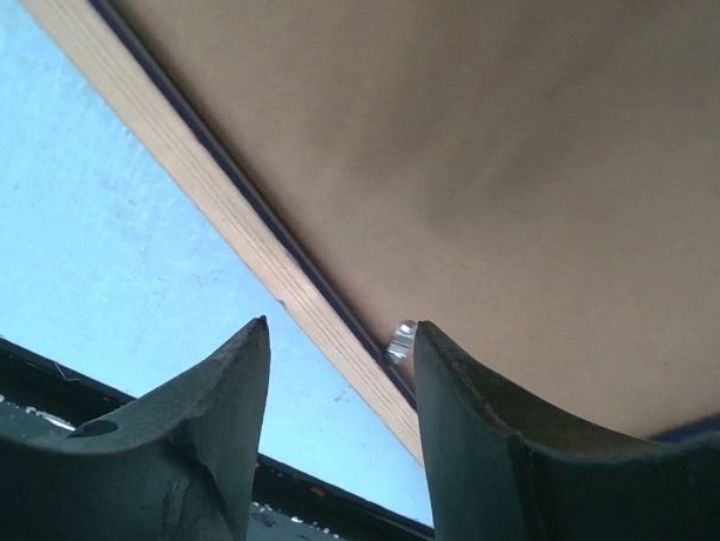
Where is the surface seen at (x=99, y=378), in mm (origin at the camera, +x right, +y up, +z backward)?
(-117, -48, -223)

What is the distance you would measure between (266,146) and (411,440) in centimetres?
15.3

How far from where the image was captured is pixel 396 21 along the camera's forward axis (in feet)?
0.47

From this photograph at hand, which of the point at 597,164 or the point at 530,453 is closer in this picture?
the point at 530,453

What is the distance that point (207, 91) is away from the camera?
5.94 inches

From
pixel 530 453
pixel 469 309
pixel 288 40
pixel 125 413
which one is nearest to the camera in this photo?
pixel 530 453

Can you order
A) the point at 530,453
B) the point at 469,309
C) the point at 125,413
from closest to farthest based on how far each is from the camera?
the point at 530,453, the point at 125,413, the point at 469,309

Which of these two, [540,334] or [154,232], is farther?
[540,334]

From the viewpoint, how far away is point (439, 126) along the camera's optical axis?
16.1 cm

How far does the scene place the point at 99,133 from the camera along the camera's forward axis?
0.16 meters

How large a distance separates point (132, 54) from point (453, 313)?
0.14 m

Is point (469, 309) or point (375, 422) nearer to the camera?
point (469, 309)

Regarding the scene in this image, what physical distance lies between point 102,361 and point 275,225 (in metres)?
0.11

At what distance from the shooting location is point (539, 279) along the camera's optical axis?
0.19 meters

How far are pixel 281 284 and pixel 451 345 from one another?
3.08 inches

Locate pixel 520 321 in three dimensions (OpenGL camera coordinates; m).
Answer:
(0.064, -0.020, -0.204)

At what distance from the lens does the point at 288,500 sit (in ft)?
0.91

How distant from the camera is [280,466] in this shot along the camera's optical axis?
263 millimetres

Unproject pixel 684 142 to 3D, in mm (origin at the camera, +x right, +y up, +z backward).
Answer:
(104, 41, -164)

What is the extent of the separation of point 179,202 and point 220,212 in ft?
0.07

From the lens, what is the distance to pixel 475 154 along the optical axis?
16.6cm

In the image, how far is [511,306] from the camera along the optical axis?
20.1 cm

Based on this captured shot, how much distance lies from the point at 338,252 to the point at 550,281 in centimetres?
8.1
